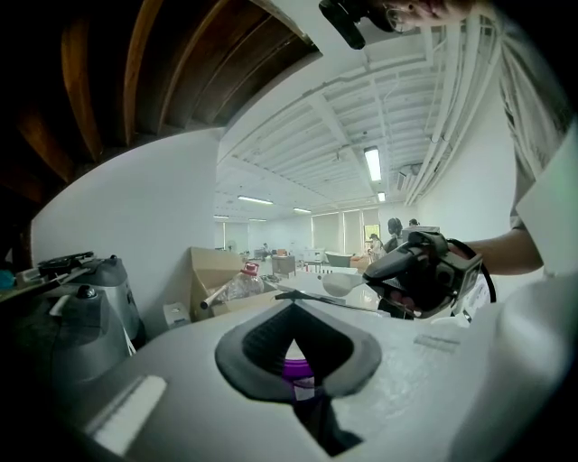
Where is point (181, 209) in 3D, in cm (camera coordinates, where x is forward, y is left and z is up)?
(104.4, 98.4, 20.7)

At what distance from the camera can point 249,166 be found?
2.331 m

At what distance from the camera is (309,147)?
1960mm

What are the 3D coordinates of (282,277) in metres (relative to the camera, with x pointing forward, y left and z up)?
(4.516, 0.266, -1.545)

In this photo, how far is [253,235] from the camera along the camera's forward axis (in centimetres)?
567.1

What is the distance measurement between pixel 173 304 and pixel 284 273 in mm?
3934

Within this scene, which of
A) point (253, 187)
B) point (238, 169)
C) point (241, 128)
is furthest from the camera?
point (253, 187)

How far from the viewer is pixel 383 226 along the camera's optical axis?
4.010 metres

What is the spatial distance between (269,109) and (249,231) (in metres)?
4.991

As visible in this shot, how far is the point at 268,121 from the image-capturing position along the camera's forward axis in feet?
3.787

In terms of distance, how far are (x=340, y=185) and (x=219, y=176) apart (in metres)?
3.027

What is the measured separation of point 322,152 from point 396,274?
7.892 feet

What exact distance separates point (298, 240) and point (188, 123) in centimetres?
460.7

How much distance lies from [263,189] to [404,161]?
11.143 ft

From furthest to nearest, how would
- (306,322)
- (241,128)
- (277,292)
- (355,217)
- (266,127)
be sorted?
(355,217) → (266,127) → (241,128) → (277,292) → (306,322)

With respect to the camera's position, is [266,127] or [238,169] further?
[238,169]

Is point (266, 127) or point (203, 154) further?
point (266, 127)

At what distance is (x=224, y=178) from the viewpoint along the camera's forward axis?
2.817 m

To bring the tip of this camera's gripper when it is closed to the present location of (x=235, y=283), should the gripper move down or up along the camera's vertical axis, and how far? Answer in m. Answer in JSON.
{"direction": "down", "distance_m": 0.298}

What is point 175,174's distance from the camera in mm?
964

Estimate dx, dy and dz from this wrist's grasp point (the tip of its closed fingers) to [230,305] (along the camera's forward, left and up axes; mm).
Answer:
(545, 330, -345)

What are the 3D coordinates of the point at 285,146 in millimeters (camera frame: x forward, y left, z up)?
(1927, 65, 1347)

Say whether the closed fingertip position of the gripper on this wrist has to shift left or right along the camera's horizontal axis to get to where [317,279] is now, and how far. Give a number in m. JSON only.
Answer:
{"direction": "right", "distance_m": 0.633}

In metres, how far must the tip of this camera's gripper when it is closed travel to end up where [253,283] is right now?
0.854

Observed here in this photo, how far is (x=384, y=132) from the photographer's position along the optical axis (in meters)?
1.205

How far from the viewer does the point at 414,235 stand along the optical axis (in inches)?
6.76

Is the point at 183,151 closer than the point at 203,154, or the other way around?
the point at 183,151
